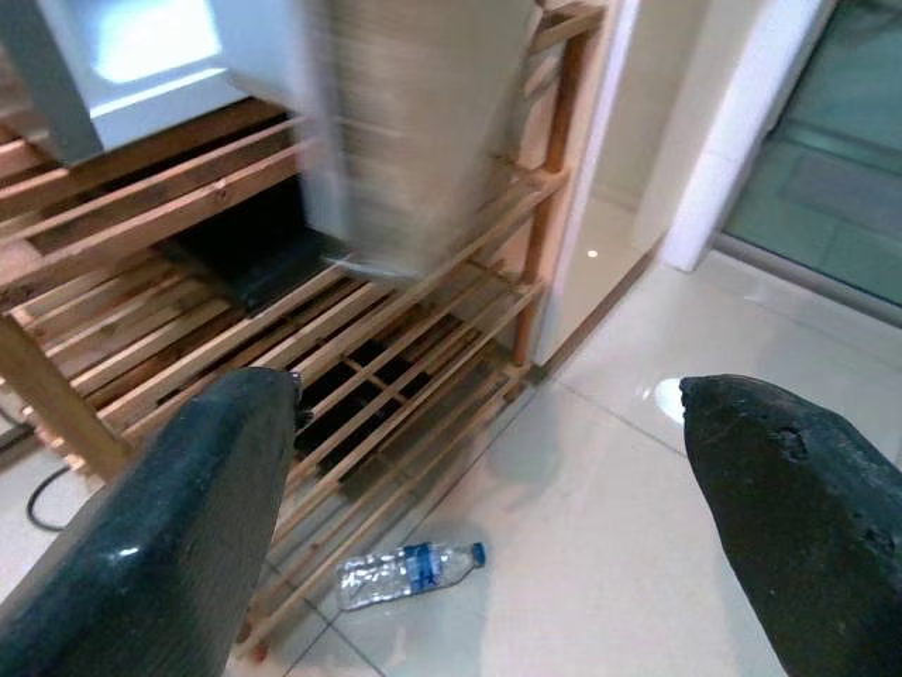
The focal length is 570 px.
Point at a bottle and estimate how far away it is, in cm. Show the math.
Position in the image: (408, 570)
Endpoints: (334, 588), (486, 550)
Span in the image = √((486 - 334)² + (588 - 550)²) = 157 px
Physical span ≈ 21.4 cm
Depth = focal length × physical span / span in the image = 570 × 21.4 / 157 = 77.7 cm
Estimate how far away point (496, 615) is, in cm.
77.5
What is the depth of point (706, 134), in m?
1.062
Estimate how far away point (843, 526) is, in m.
0.063
